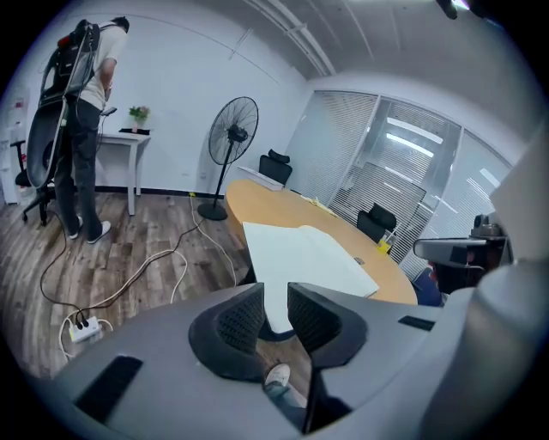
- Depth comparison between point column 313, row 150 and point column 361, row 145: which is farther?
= point column 313, row 150
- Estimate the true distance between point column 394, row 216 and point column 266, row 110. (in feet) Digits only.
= 7.0
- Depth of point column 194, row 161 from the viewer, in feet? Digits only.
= 4.9
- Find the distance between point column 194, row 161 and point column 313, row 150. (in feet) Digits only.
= 5.5
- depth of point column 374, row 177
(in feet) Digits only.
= 4.0
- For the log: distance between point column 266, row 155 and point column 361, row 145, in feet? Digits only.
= 4.1
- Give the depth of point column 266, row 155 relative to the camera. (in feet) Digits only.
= 5.8
